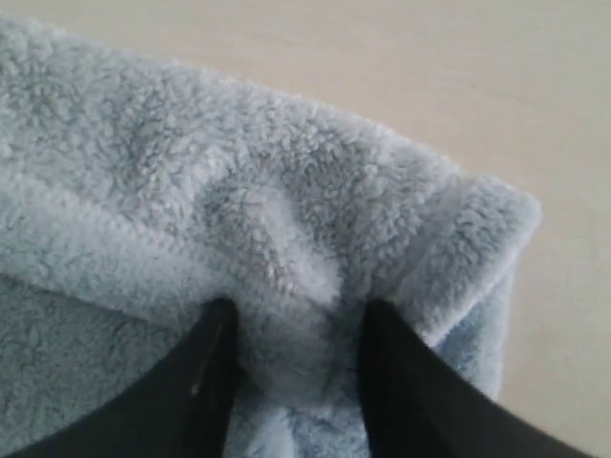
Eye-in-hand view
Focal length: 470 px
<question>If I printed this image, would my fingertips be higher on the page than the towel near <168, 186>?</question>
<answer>no</answer>
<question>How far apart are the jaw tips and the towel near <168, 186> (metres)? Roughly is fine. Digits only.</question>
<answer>0.05</answer>
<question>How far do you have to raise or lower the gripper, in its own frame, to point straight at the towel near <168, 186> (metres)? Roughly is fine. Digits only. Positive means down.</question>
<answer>-0.04</answer>
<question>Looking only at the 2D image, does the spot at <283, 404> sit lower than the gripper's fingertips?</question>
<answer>yes</answer>
